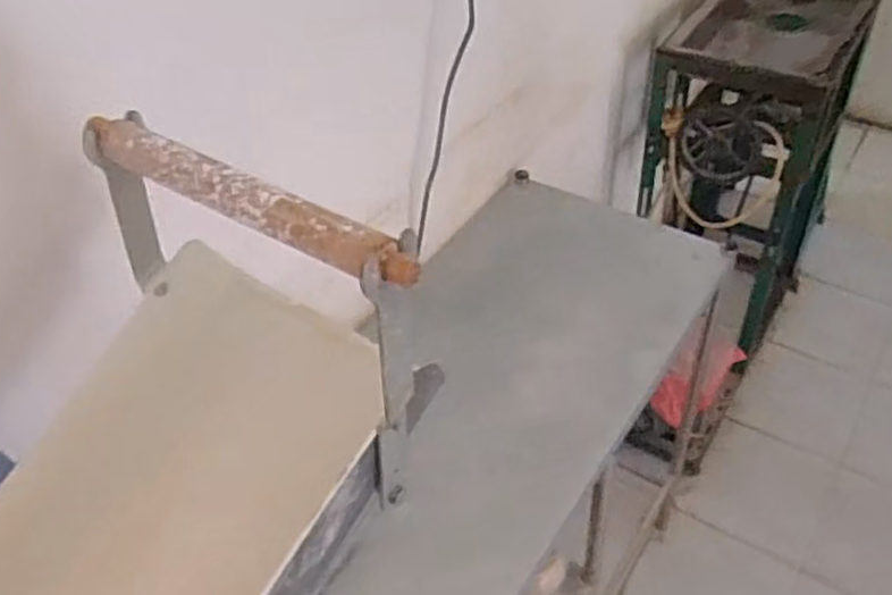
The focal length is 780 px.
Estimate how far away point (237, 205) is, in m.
0.447
